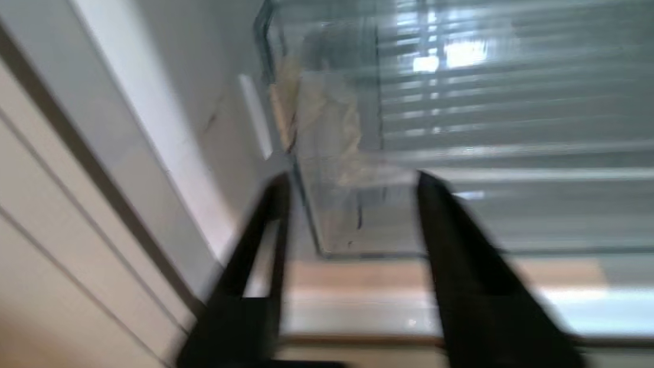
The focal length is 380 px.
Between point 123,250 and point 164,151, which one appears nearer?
point 164,151

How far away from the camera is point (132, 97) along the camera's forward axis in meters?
0.153

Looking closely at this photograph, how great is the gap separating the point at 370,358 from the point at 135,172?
0.615 ft

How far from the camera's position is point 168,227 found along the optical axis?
0.206 meters

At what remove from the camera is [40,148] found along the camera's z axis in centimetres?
20.5

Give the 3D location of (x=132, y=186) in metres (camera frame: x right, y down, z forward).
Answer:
(-0.095, 0.001, 0.188)

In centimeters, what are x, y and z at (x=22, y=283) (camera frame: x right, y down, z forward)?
(-24.9, 8.2, 31.0)

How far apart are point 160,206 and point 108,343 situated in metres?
0.271

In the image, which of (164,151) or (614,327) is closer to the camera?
(164,151)

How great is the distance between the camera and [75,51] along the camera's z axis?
137mm

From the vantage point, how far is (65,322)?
0.356m

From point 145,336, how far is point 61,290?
89 mm

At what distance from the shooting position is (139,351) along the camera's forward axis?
0.388 meters

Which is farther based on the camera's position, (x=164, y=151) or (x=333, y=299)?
(x=333, y=299)

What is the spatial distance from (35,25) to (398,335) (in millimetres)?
253

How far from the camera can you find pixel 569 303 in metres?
0.238

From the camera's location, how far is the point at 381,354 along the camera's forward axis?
0.844ft

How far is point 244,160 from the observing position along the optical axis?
206mm

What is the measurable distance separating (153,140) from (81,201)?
0.103 meters

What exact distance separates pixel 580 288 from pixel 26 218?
13.89 inches

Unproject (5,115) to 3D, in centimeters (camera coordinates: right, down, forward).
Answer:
(-16.0, -3.4, 18.9)
